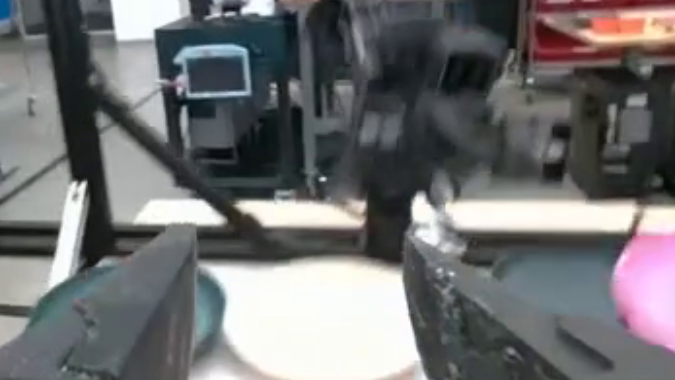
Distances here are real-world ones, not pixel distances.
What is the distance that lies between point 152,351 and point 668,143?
279.8cm

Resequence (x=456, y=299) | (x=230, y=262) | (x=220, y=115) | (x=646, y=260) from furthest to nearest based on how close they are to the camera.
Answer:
1. (x=220, y=115)
2. (x=230, y=262)
3. (x=646, y=260)
4. (x=456, y=299)

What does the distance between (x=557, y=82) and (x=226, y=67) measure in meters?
2.063

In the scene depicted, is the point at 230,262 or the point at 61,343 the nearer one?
the point at 61,343

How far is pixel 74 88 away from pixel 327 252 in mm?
353

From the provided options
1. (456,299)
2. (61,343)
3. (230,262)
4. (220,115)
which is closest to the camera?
(61,343)

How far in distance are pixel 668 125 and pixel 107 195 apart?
7.731 feet

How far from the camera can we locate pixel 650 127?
2550mm

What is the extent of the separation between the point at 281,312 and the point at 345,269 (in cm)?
10.0

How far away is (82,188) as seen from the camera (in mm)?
715

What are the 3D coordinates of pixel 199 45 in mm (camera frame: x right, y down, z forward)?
(-562, -585, 2483)

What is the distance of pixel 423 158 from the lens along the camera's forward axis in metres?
0.522

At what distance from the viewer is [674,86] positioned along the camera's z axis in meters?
2.584

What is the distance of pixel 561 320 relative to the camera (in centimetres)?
7.7

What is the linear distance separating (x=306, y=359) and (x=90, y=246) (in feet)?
1.036

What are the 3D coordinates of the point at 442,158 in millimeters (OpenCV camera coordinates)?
(79, -25, 514)

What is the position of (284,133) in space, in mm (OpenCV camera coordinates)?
(-248, -261, 2900)

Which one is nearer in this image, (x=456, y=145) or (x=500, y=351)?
(x=500, y=351)

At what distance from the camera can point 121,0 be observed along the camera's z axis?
15.281 ft

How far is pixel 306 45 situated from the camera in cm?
260.8

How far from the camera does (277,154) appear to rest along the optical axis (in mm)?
2939

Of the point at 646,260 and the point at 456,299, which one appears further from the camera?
the point at 646,260

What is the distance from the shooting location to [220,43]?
2470 mm
